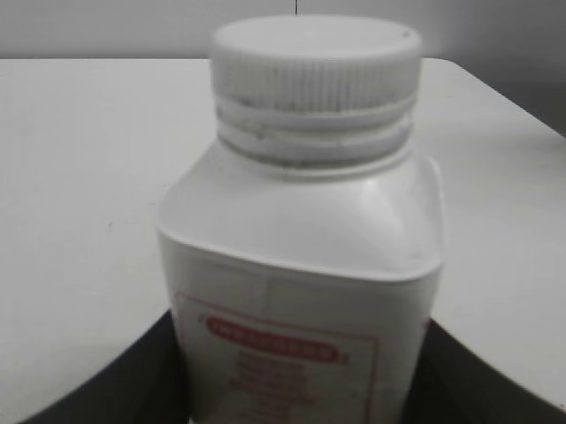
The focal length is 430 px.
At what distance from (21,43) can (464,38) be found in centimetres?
54.2

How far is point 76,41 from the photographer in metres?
0.532

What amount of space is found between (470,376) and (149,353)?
7.2cm

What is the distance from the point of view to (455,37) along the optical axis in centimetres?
54.4

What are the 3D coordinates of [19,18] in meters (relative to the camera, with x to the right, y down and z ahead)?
(-0.313, -0.213, 0.512)

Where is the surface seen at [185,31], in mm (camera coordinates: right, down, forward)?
(-123, -207, 535)

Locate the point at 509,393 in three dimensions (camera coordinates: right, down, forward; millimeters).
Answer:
(40, 34, 78)

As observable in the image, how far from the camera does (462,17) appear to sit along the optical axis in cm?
53.1

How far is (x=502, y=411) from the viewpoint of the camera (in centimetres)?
7.9

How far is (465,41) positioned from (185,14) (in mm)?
347

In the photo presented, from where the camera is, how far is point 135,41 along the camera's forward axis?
53.7cm

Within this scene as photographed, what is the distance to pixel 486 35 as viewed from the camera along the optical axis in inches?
21.45

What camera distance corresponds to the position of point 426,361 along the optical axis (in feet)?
0.333

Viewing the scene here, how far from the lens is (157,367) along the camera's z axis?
0.339 ft

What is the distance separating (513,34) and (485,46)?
0.035 m

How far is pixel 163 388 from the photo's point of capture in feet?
0.334
